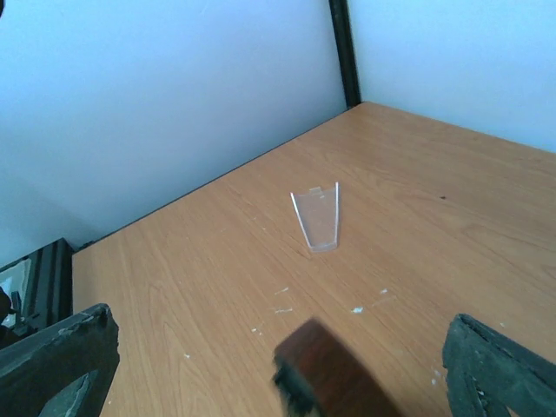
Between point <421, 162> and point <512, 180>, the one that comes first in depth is point <512, 180>.
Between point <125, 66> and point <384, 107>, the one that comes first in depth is point <125, 66>.
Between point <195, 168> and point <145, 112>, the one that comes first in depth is point <145, 112>.
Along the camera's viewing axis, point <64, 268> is 60 cm out.
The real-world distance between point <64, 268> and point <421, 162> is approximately 64 cm.
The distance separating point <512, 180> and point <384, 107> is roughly 35 cm.
